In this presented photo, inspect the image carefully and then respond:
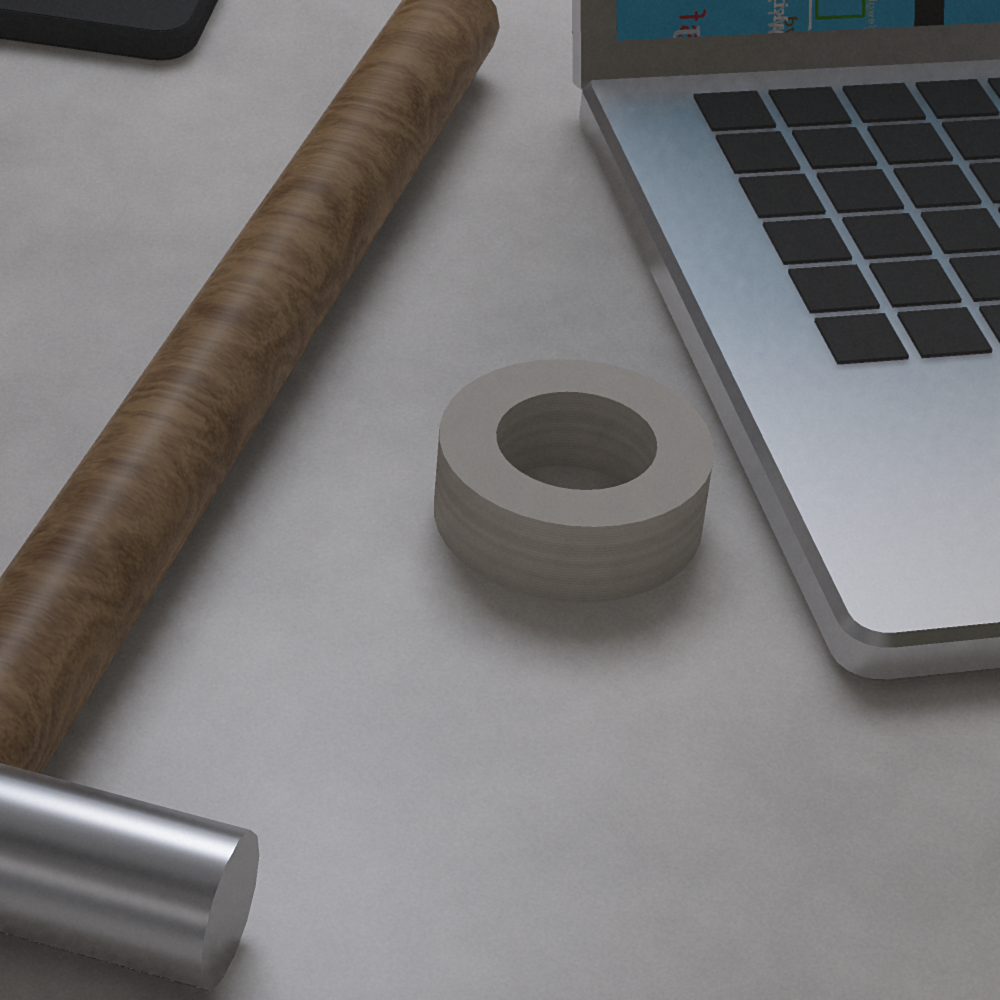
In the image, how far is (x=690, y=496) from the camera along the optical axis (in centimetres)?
54.0

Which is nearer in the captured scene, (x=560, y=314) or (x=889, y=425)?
(x=889, y=425)

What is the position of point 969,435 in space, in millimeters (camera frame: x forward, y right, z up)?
(574, 97, 13)

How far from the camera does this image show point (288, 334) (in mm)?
573

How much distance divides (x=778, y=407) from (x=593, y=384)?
40 millimetres

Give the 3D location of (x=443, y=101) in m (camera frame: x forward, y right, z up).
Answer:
(0.655, -0.013, 0.093)

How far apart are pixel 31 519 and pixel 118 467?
1.37 inches

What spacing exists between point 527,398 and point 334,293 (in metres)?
0.06

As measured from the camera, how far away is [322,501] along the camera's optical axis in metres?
0.56

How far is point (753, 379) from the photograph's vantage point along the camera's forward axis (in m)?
0.58

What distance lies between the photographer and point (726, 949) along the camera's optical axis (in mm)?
474

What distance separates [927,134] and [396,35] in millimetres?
129

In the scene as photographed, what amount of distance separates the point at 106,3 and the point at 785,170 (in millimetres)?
177

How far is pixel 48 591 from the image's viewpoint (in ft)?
1.62

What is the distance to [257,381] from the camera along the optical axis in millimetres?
559

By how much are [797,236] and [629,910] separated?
0.661 ft

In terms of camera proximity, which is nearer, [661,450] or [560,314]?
[661,450]

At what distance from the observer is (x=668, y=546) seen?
54.2 cm

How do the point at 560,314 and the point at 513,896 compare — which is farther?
the point at 560,314

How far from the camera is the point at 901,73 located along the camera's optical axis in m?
0.69

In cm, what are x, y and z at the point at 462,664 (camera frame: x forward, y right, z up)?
(52.6, -0.7, -3.1)

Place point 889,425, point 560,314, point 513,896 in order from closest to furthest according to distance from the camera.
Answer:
1. point 513,896
2. point 889,425
3. point 560,314

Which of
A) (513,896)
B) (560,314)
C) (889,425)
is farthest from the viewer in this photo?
(560,314)
